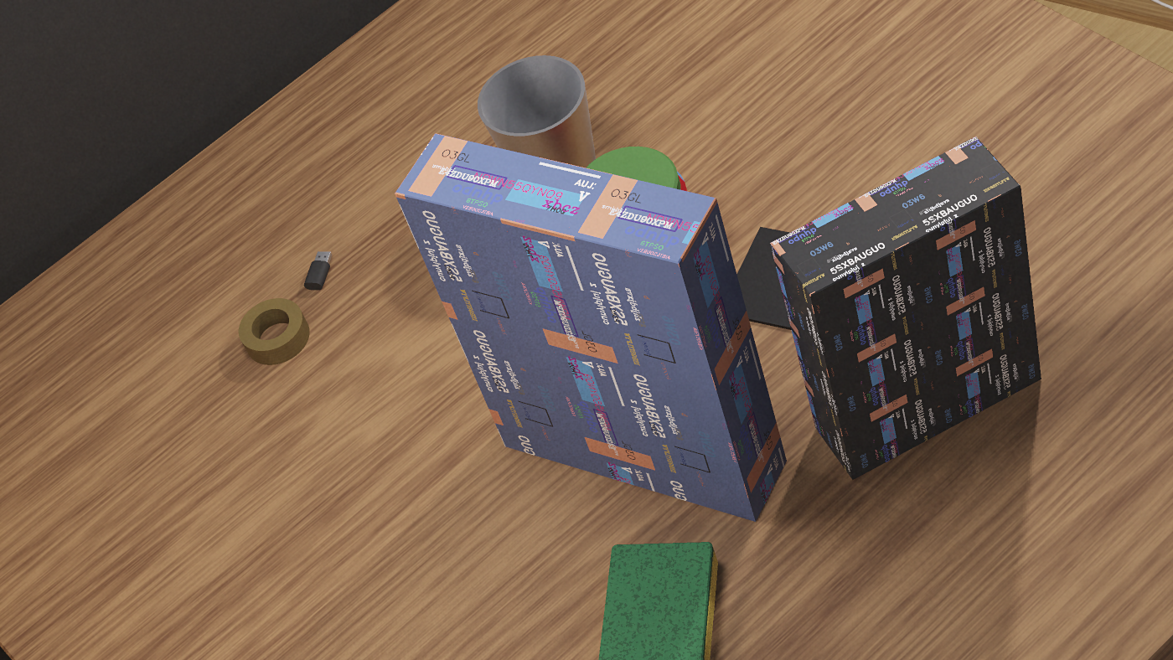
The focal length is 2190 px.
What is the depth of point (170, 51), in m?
1.928
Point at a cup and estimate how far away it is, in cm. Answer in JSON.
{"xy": [538, 107], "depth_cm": 179.9}
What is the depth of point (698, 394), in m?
1.468
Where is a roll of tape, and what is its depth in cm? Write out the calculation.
Pixel: (281, 343)
Edges: (244, 346), (304, 316)
Apparent size = √((304 - 244)² + (346 - 316)²) = 67 px
Physical size ≈ 5.3 cm
Distance = focal length · physical size / apparent size = 2190 · 5.3 / 67 = 173.2 cm
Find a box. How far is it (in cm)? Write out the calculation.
Pixel: (912, 306)
Edges: (800, 367), (1027, 249)
Apparent size = √((1027 - 800)² + (367 - 249)²) = 256 px
Physical size ≈ 17.6 cm
Distance = focal length · physical size / apparent size = 2190 · 17.6 / 256 = 150.6 cm
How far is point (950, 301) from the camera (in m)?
1.485
